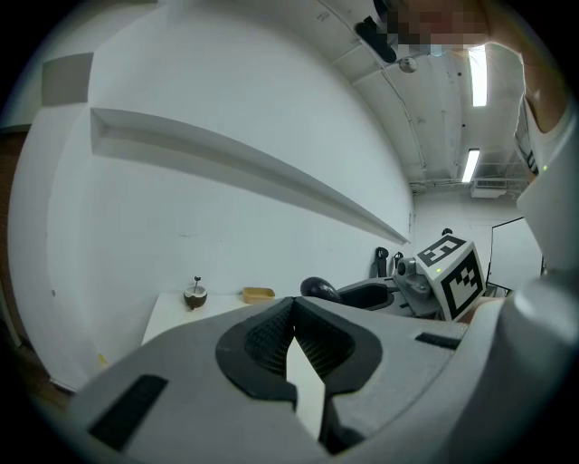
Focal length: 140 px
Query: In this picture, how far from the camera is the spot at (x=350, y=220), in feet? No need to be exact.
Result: approx. 5ft
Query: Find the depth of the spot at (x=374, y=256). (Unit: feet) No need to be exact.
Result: approx. 6ft
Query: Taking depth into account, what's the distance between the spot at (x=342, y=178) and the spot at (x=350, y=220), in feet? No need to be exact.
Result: approx. 2ft
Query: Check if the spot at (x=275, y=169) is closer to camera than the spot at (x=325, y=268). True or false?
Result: true
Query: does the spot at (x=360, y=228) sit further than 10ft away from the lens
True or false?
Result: false
